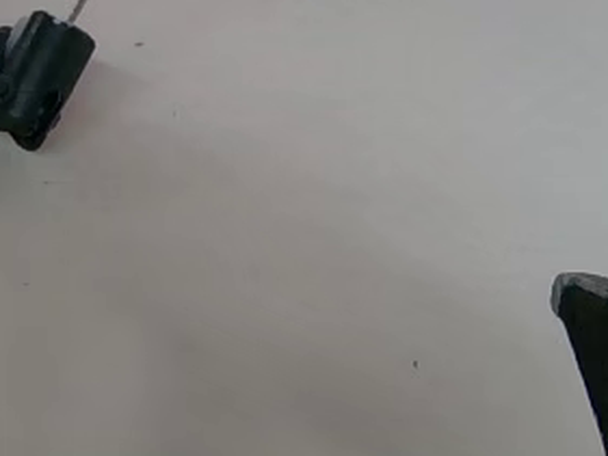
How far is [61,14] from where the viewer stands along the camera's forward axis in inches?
9.26

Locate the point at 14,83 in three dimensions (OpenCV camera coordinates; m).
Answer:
(-0.067, -0.034, 0.188)

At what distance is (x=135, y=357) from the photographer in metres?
0.157

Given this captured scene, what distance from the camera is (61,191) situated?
0.192 m

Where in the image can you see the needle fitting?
(31,76)

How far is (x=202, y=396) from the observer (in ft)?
0.495

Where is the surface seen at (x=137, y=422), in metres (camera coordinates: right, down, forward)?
(-0.029, 0.034, 0.144)

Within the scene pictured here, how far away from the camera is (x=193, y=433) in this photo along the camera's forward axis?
0.472 feet

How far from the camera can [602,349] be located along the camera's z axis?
0.097 m

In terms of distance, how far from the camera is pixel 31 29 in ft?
0.624

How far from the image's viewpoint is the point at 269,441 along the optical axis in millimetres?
143
